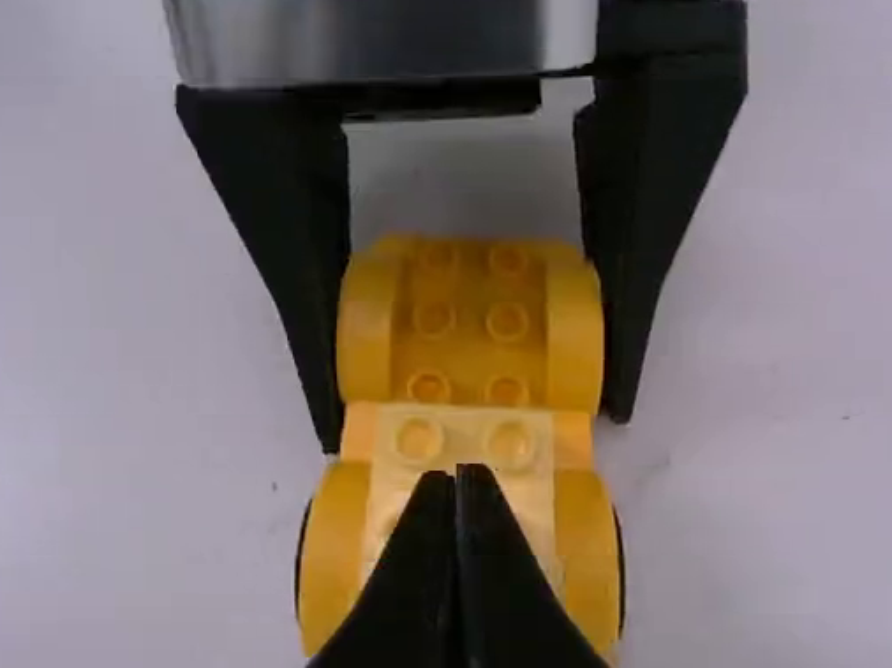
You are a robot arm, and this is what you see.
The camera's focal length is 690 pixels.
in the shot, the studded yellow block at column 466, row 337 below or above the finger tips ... Above.
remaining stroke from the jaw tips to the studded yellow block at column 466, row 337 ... 1.8 in.
